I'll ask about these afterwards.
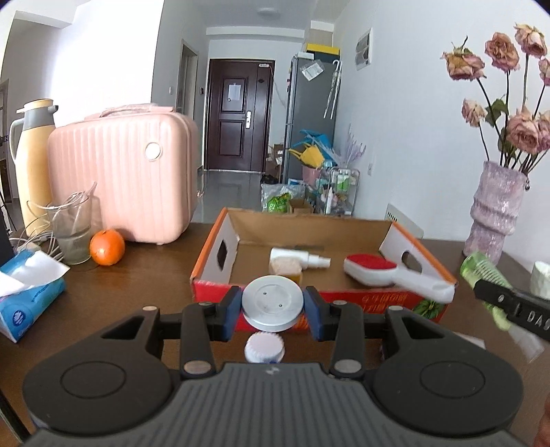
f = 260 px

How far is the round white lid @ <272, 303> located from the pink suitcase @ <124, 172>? Approx. 364 mm
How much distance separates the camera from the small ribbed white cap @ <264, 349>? Approx. 241 mm
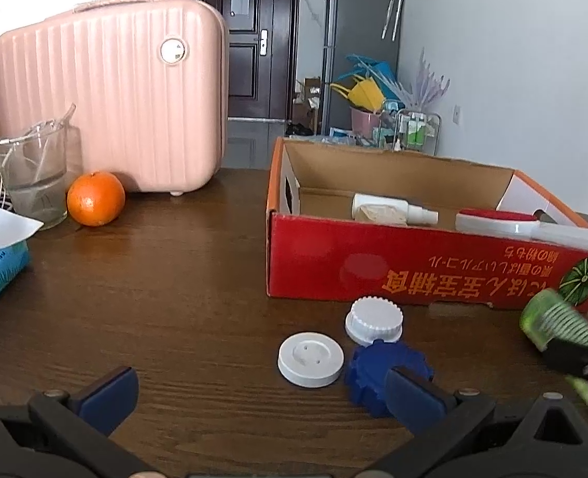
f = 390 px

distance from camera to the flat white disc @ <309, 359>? Approx. 226 mm
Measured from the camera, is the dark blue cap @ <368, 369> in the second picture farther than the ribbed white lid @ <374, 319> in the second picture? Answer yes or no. No
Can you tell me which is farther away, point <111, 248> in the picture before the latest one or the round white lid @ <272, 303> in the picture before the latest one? Point <111, 248> in the picture before the latest one
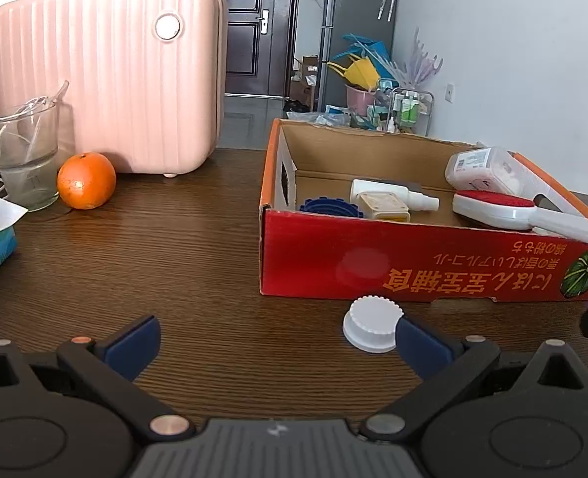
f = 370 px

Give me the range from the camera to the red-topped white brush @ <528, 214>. Approx. 281 mm
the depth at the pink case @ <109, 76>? Approx. 327 mm
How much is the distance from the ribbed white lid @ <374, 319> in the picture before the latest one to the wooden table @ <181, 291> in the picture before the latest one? Approx. 146 mm
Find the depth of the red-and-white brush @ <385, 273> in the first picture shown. Approx. 301 mm
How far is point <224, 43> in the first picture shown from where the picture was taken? Approx. 3610 mm
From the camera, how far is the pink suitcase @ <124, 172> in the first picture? Approx. 369 mm
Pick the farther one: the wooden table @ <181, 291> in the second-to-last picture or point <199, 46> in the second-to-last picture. Point <199, 46> in the second-to-last picture
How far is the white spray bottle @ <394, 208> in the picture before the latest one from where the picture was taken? Approx. 381 mm
